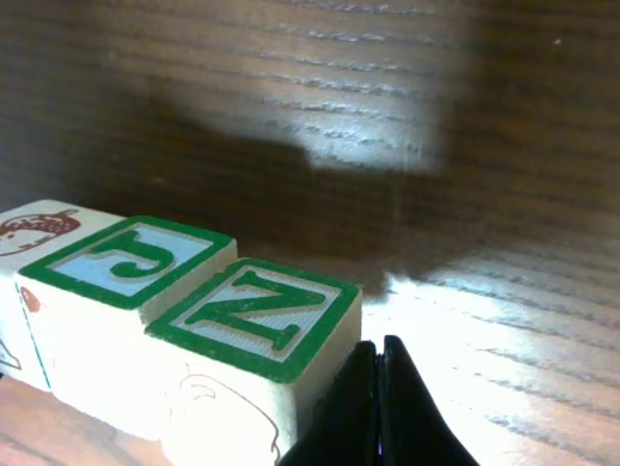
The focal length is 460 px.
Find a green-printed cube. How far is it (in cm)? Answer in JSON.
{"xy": [104, 285], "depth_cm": 8.3}
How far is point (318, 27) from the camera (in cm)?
9.4
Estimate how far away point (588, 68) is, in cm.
8.5
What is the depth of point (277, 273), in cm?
9.4
